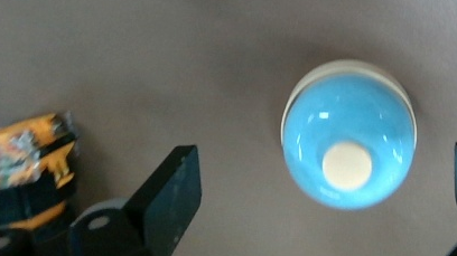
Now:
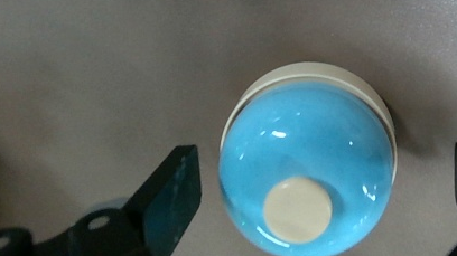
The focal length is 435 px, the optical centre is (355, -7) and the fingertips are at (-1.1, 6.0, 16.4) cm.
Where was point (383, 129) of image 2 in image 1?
[404, 105]
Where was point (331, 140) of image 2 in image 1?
[365, 115]
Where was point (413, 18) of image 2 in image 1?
[418, 18]
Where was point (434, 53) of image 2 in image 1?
[436, 43]
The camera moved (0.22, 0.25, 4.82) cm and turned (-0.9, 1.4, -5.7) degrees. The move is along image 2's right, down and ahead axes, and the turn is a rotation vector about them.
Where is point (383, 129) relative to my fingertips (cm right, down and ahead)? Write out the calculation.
Match in image 1: (404, 105)
Lens distortion: small
Corrected for the turn = (404, 105) rotated by (0.9, -1.4, 5.7) degrees = (382, 101)
Parallax in y = 101 - 129 = -28 px
Pixels from centre = 101 - (-7) = 108 px
Depth = (focal length * move down - pixels from centre * move ahead) / parallax = (435 * 0.25 - 108 * 4.82) / (-28) = (108.75 - 520.56) / (-28) = -411.81 / (-28) = 14.7 cm
Right of the camera = (x - centre x) * depth / focal length = (383 - 355) * 14.7 / 435 = 0.9 cm
Down from the camera = (y - centre y) * depth / focal length = (129 - (-7)) * 14.7 / 435 = 4.6 cm
Offset = (right, down, depth) - fingertips = (0.9, 4.6, 14.7) - (-1.1, 6.0, 16.4) = (2.0, -1.4, -1.7) cm
Between the fingers? maybe
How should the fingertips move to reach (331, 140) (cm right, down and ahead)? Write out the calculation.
Match in image 1: (365, 115)
Lens distortion: small
Corrected for the turn = (365, 115) rotated by (0.9, -1.4, 5.7) degrees = (343, 108)
Parallax in y = 108 - 140 = -32 px
Pixels from centre = 108 - (-7) = 115 px
Depth = (focal length * move down - pixels from centre * move ahead) / parallax = (435 * 0.25 - 115 * 4.82) / (-32) = (108.75 - 554.3) / (-32) = -445.55 / (-32) = 13.9 cm
Right of the camera = (x - centre x) * depth / focal length = (331 - 355) * 13.9 / 435 = -0.8 cm
Down from the camera = (y - centre y) * depth / focal length = (140 - (-7)) * 13.9 / 435 = 4.7 cm
Offset = (right, down, depth) - fingertips = (-0.8, 4.7, 13.9) - (-1.1, 6.0, 16.4) = (0.3, -1.3, -2.5) cm
Between the fingers? maybe
